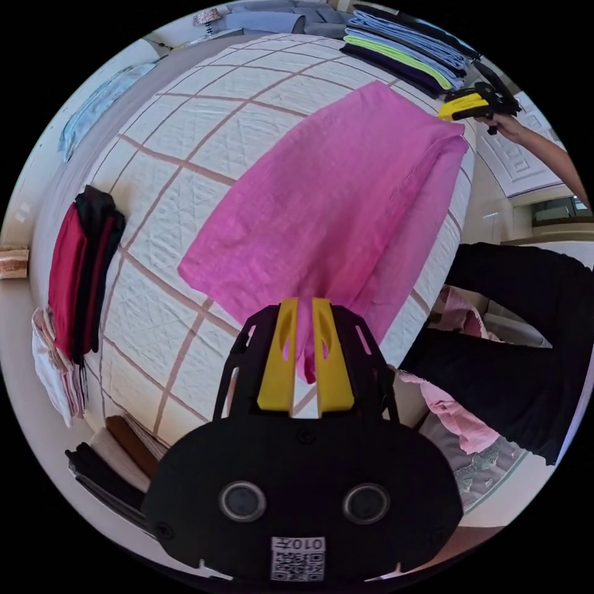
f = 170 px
> Give me the range from the camera to the point at x=209, y=257.
196 millimetres.
> What's the depth of the point at x=331, y=180 in this frame?
200 millimetres.
> Which has the larger depth value, the point at x=164, y=335 or the point at x=247, y=216?
The point at x=164, y=335.
> Find the distance between the point at x=331, y=180 and the point at x=209, y=257.
190 millimetres.
